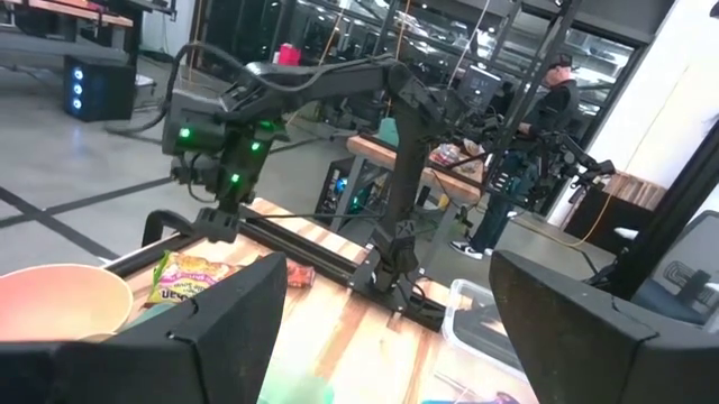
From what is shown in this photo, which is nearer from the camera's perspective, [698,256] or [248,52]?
[698,256]

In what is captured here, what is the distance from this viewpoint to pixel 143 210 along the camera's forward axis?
7.570ft

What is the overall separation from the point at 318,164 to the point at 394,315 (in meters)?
3.651

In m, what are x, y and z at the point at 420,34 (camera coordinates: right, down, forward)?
(0.725, -2.109, 4.456)

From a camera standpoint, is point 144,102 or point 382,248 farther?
point 144,102

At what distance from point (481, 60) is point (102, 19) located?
3.859 metres

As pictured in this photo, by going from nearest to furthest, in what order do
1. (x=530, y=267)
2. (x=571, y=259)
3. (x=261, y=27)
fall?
(x=530, y=267), (x=571, y=259), (x=261, y=27)

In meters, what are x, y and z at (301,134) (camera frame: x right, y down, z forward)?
(-0.841, -1.001, 5.100)

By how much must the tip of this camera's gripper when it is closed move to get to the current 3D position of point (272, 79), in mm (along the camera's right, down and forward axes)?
(-118, -172, 330)

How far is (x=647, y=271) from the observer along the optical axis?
1.891 feet

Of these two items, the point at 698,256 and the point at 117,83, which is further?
the point at 117,83

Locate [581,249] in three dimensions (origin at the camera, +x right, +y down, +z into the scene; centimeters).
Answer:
(260.1, 52.4, 427.8)

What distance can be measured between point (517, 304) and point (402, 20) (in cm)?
492.8

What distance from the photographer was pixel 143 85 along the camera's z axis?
406.5 centimetres

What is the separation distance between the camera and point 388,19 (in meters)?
4.486

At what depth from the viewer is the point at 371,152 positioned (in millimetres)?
2062

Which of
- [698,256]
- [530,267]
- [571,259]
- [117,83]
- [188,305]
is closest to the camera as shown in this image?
[188,305]

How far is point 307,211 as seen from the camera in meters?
3.055

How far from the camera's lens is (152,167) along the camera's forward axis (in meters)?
2.859

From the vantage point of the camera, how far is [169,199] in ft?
8.266

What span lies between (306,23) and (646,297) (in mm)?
4681

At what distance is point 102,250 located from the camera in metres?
1.858

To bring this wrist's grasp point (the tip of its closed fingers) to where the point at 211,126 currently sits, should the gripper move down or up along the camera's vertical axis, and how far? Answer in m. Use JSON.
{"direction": "up", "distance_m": 0.115}

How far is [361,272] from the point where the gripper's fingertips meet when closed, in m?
0.677

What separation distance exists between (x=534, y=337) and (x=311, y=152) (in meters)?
4.602

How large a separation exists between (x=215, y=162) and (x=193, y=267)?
0.196 meters

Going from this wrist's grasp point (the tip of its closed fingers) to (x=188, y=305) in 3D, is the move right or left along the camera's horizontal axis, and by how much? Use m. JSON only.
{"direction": "left", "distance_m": 0.044}
